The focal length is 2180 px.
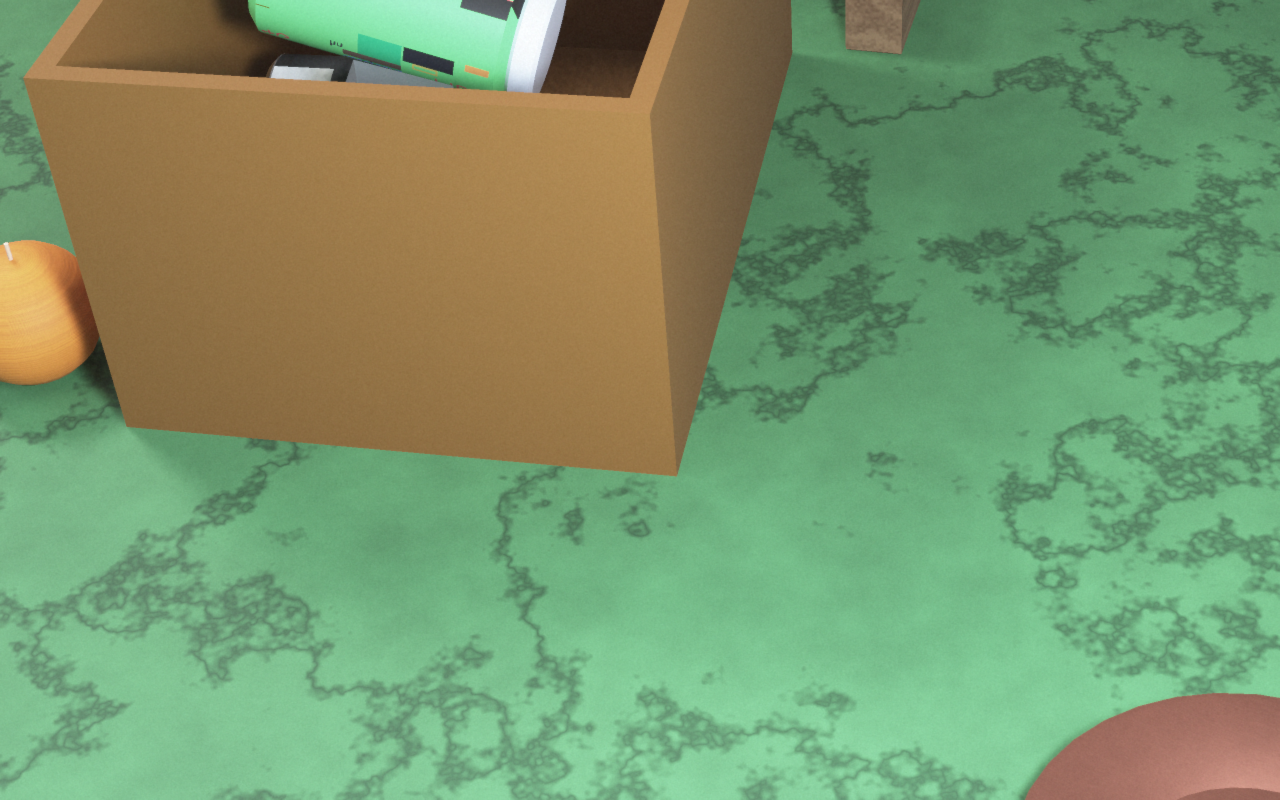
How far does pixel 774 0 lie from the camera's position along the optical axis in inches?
51.40

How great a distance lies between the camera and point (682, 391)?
43.48 inches

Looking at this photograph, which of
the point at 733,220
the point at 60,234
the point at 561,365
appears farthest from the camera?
the point at 60,234

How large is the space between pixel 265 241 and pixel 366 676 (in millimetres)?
217

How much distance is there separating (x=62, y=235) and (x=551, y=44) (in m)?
0.346

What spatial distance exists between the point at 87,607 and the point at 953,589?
1.379 feet

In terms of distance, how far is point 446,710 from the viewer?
1.001 meters

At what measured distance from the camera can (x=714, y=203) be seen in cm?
115.3

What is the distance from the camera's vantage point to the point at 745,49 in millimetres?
1213

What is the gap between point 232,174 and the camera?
1.036 metres

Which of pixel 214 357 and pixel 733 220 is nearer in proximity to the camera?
pixel 214 357

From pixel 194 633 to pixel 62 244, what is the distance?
346mm

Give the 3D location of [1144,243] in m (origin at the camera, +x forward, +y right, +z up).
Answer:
(1.228, 0.284, 0.088)

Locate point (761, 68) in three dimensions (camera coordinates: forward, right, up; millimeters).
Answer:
(1277, 71, 194)

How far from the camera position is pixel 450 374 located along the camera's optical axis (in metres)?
1.093

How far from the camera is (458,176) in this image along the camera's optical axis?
100.9 cm

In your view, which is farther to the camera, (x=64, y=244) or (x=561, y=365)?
(x=64, y=244)

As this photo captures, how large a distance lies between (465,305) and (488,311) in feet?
0.038

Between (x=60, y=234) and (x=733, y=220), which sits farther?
(x=60, y=234)

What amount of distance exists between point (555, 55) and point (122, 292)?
409mm

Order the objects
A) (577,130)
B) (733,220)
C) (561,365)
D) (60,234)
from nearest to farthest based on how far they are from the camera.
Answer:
1. (577,130)
2. (561,365)
3. (733,220)
4. (60,234)

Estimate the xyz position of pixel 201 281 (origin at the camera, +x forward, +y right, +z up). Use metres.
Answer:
(1.085, -0.218, 0.059)

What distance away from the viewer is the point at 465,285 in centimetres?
105.2
